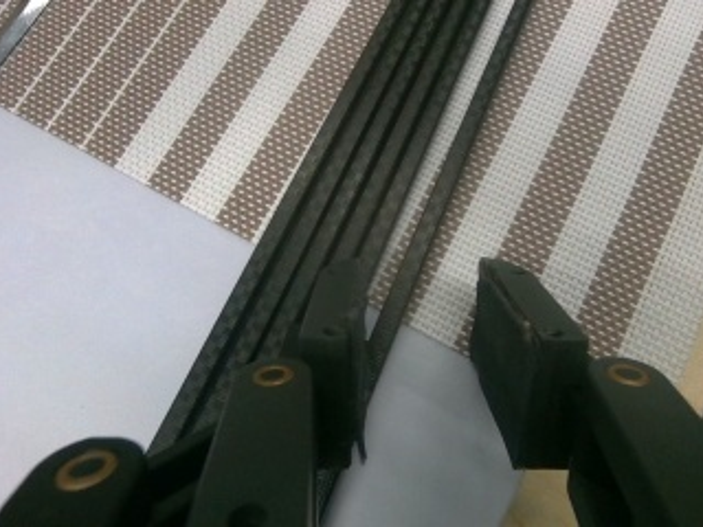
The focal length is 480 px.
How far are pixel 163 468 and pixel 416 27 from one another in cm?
12.1

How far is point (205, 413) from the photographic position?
0.099 meters

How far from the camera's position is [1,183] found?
0.137 meters

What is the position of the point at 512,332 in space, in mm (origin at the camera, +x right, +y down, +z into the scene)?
(25, 11, 73)

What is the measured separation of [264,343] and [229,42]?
0.287 ft

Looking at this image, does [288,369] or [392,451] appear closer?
[288,369]

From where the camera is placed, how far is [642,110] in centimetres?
12.1

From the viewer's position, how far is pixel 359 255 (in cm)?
11.6

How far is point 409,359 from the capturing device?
4.45 inches

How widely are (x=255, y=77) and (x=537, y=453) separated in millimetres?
118

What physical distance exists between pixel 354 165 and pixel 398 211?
0.016 meters

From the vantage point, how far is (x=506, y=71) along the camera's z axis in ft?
0.418

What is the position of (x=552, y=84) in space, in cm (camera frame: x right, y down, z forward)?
(5.4, -4.8, 12.5)

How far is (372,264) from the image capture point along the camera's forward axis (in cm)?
11.6

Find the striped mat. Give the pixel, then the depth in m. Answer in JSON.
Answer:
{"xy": [618, 143], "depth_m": 0.119}

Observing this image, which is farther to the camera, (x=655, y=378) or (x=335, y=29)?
(x=335, y=29)

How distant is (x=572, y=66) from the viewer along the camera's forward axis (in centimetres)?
12.6
